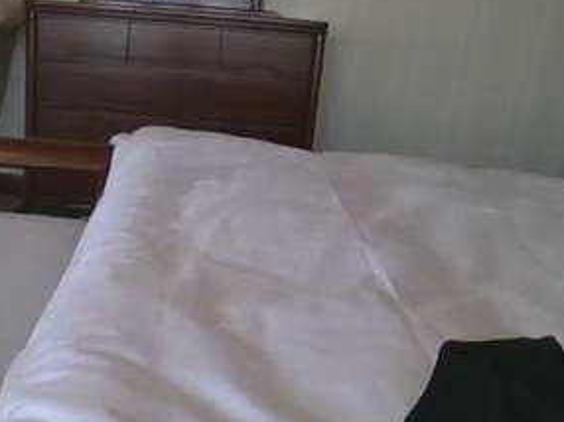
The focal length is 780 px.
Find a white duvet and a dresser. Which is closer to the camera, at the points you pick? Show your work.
White duvet: at (225, 363), depth ~ 56.7 cm
Dresser: at (115, 68), depth ~ 293.7 cm
Comparison: 56.7 < 293.7
Closer: white duvet
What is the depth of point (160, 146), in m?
1.419
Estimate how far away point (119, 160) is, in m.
1.453
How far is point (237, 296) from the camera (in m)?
0.703
